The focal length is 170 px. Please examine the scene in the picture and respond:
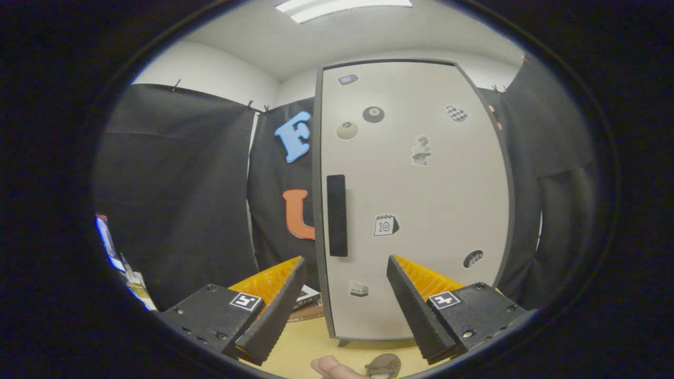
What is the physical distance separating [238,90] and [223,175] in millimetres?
1103

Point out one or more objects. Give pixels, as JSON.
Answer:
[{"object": "light wooden floor", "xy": [306, 342]}, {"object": "black handle", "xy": [337, 216]}, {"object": "shoe cabinet", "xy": [416, 200]}, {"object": "brownish shoe", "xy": [383, 364]}]

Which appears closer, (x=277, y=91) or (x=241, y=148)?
(x=241, y=148)

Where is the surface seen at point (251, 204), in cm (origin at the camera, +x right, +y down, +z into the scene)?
(-59.0, 9.9, 99.1)

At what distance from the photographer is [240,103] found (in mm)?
924

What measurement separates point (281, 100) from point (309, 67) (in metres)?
0.693

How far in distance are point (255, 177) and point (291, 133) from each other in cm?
40.4

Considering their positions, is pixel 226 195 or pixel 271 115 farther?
pixel 271 115

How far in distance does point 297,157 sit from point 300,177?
14.5 centimetres

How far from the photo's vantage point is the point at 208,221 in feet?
2.366

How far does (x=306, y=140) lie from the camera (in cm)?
98.4

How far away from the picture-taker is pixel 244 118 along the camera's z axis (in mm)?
977

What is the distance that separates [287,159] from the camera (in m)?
1.005

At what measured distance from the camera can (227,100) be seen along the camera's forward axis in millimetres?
814

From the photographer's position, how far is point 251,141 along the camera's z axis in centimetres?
105.3

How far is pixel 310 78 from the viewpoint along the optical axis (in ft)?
4.849

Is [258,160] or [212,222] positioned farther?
[258,160]

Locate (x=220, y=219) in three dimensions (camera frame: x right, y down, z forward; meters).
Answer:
(-0.710, 0.191, 0.788)
